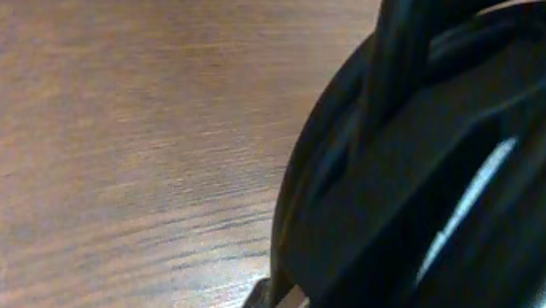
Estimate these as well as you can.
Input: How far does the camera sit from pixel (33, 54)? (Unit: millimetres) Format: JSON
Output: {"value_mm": 182}
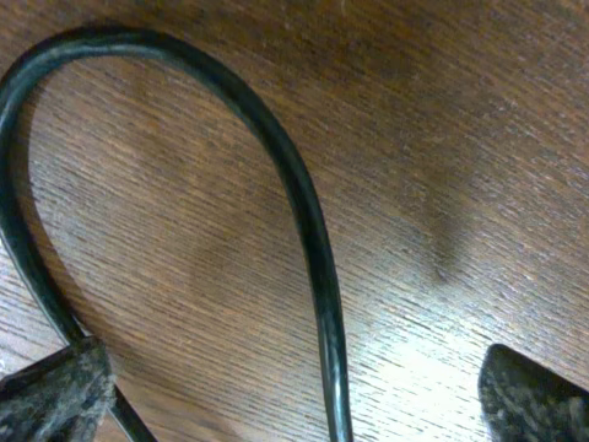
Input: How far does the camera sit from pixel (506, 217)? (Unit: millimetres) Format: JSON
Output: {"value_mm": 100}
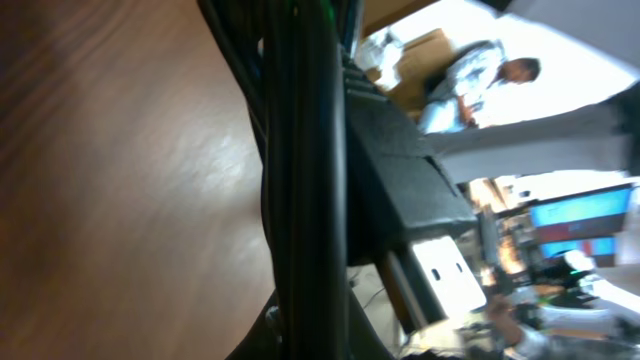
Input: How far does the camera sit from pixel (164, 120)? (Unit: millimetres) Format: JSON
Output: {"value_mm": 320}
